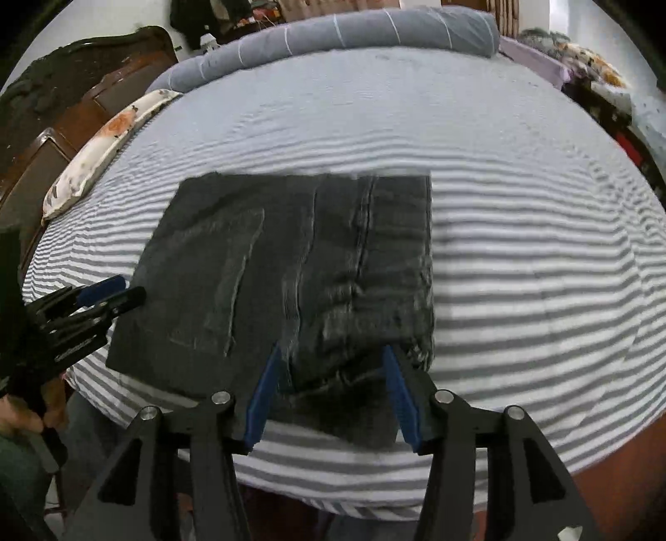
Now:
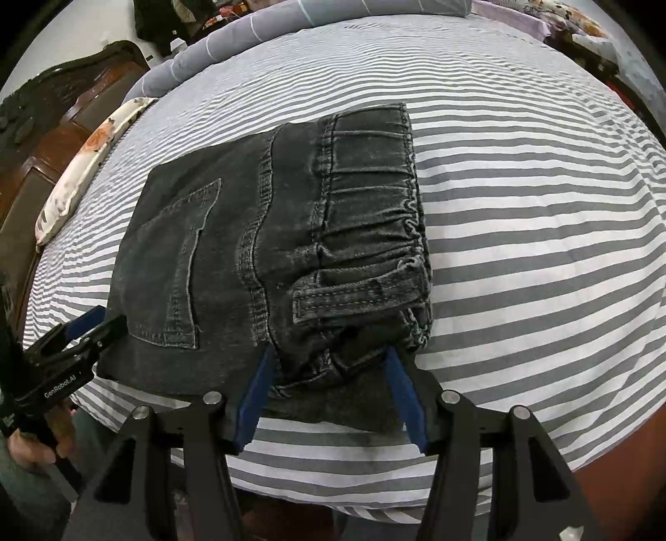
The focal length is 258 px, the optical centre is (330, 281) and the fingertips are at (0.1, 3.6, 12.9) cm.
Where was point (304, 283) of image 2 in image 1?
[337, 312]
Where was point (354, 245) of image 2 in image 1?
[381, 289]
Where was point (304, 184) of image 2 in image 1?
[342, 233]
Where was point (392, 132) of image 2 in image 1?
[418, 203]
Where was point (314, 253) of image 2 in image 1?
[349, 292]
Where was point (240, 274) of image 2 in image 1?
[283, 302]
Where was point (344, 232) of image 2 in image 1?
[374, 278]
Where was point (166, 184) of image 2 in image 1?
[203, 199]
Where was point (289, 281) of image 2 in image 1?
[324, 309]
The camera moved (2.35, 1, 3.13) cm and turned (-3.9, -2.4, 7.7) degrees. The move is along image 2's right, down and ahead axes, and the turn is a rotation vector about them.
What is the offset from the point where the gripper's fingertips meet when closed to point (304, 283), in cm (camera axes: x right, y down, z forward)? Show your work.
Match in image 1: (337, 312)
Lens distortion: small
Without the rotation = (337, 312) rotated by (3.9, 2.4, -7.7) degrees = (351, 292)
Shift in x = 351 − 304 = 47 px
Pixels from centre = 351 − 330 = 21 px
Depth = (focal length × move right − pixels from centre × move ahead) / shift = (258 × 2.35 − 21 × 3.13) / 47 = (606.3 − 65.73) / 47 = 540.57 / 47 = 11.5 cm
Right of the camera = (x − centre x) × depth / focal length = (304 − 330) × 11.5 / 258 = -1.2 cm
Down from the camera = (y − centre y) × depth / focal length = (283 − 281) × 11.5 / 258 = 0.1 cm
From the fingertips = (right, down, depth) − fingertips = (-1.2, 0.1, 11.5) − (0.1, 3.6, 12.9) = (-1.3, -3.5, -1.4) cm
Between the fingers? no
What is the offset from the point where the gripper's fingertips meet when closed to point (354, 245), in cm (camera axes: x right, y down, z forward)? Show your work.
Match in image 1: (381, 289)
Lens distortion: small
Without the rotation = (381, 289) rotated by (3.9, 2.4, -7.7) degrees = (392, 264)
Shift in x = 392 − 354 = 38 px
Pixels from centre = 392 − 330 = 62 px
Depth = (focal length × move right − pixels from centre × move ahead) / shift = (258 × 2.35 − 62 × 3.13) / 38 = (606.3 − 194.06) / 38 = 412.24 / 38 = 10.8 cm
Right of the camera = (x − centre x) × depth / focal length = (354 − 330) × 10.8 / 258 = 1.0 cm
Down from the camera = (y − centre y) × depth / focal length = (245 − 281) × 10.8 / 258 = -1.5 cm
From the fingertips = (right, down, depth) − fingertips = (1.0, -1.5, 10.8) − (0.1, 3.6, 12.9) = (0.9, -5.1, -2.1) cm
Between the fingers? no
